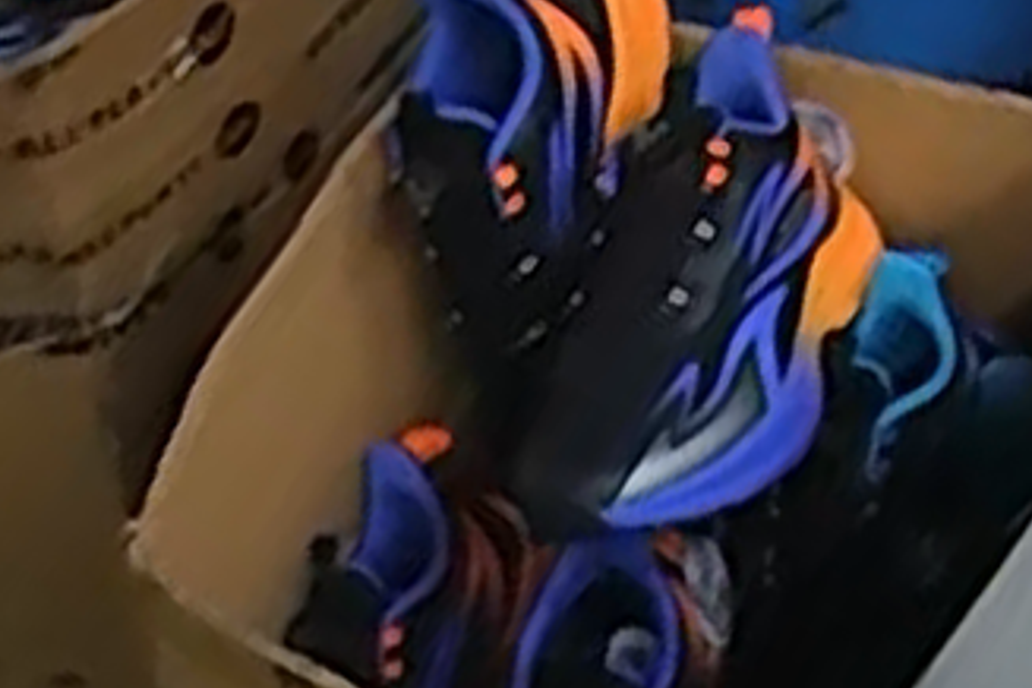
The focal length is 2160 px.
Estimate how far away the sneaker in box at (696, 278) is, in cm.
91.3
